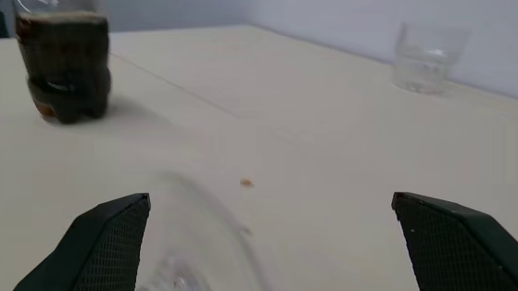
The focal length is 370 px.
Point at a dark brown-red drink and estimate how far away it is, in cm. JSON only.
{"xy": [64, 46], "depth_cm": 26.1}
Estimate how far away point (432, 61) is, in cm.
44.9
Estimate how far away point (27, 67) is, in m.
0.267
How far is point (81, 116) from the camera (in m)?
0.295
